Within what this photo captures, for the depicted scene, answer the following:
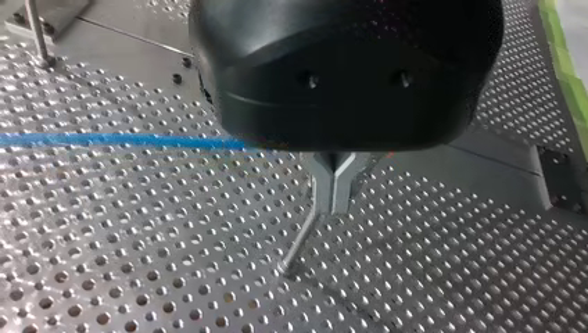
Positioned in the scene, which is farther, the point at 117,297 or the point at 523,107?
the point at 523,107

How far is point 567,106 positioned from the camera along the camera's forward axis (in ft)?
2.116

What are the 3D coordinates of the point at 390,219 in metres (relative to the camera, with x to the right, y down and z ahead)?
(0.091, 0.040, 0.418)

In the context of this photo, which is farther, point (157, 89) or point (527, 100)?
point (527, 100)

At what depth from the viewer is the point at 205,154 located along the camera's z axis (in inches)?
15.88

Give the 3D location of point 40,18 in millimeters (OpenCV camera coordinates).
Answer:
(-273, -171, 447)

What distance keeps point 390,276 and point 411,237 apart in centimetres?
5.3

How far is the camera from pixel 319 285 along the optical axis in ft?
1.166

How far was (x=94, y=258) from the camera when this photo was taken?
0.319 m

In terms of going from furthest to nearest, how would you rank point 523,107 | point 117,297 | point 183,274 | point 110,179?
point 523,107 → point 110,179 → point 183,274 → point 117,297

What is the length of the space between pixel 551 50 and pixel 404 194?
20.07 inches

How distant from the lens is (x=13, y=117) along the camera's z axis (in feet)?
1.227

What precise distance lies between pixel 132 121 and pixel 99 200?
94mm

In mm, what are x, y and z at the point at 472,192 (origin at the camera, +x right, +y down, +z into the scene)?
(195, 14, 475)

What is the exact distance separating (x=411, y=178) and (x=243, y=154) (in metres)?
0.185

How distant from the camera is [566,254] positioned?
454 mm

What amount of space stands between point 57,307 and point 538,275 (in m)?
0.430

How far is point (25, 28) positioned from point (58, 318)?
1.026ft

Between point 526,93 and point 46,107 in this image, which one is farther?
point 526,93

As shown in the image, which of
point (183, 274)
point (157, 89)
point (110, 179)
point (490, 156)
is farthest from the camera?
point (490, 156)

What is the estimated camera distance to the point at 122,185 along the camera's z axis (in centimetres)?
36.1

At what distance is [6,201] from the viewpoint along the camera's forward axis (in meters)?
0.326

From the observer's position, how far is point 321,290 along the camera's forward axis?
1.152ft
